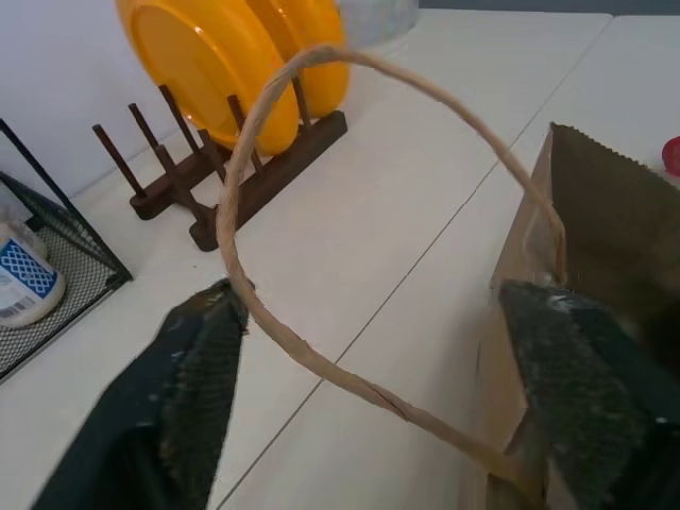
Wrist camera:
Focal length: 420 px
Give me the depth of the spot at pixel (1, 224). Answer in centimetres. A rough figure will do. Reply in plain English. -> Close to 34 centimeters.
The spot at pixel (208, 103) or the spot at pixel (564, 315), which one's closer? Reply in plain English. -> The spot at pixel (564, 315) sits closer.
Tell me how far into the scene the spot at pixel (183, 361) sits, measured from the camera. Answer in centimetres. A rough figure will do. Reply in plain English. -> Roughly 7 centimeters.
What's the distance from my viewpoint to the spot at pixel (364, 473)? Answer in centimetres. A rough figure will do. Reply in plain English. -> 21 centimeters or so.
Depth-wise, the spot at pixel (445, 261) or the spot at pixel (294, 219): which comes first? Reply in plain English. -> Going with the spot at pixel (445, 261).
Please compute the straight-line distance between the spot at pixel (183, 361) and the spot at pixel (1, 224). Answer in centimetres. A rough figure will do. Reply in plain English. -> It's about 37 centimeters.
